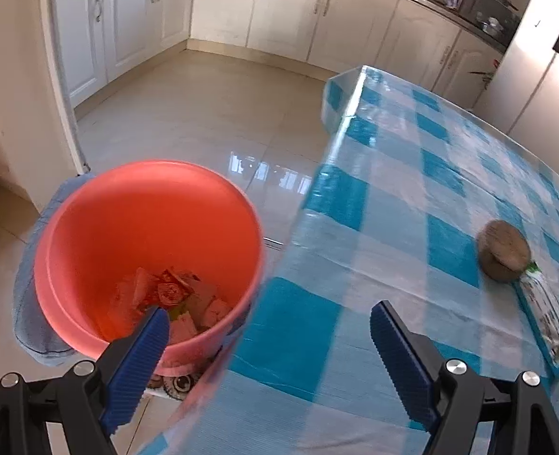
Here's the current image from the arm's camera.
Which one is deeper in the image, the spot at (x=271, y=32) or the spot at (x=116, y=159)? The spot at (x=271, y=32)
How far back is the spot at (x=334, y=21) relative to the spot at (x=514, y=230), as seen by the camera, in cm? 115.7 centimetres
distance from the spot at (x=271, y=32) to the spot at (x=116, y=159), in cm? 124.3 centimetres
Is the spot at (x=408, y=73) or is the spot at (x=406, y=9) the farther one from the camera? The spot at (x=408, y=73)
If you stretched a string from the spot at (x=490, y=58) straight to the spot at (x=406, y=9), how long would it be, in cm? 59.6 centimetres
